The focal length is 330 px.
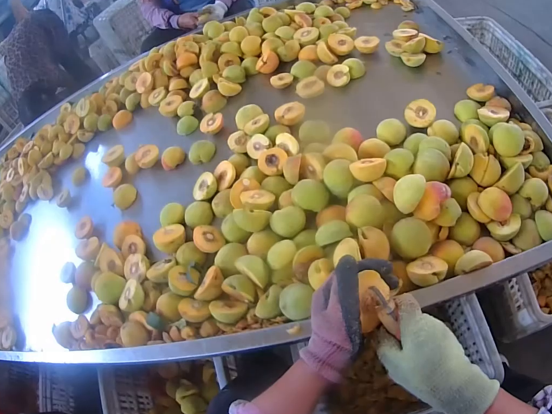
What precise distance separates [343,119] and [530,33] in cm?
159.7

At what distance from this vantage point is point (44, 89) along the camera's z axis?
58.93 inches

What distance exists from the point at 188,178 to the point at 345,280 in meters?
0.50

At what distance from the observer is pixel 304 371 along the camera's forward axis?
1.029 feet

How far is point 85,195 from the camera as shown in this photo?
85.3 cm

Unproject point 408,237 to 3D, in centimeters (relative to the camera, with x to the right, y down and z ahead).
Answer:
(18.4, 4.3, 43.6)

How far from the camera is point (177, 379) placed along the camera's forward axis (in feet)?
2.54

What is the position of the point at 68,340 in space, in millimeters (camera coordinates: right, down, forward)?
(-455, 280, 571)

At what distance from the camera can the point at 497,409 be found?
0.22 metres

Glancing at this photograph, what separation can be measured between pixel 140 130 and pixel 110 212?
282 millimetres

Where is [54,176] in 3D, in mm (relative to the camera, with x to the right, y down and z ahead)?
(-750, -100, 933)

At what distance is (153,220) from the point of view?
693mm

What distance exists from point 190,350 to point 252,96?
24.62 inches

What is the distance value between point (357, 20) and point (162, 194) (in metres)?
0.74

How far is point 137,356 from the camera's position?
1.537ft

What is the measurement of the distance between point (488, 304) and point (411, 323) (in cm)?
56.1

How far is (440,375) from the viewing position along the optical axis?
0.26m

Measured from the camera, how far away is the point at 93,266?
0.66m
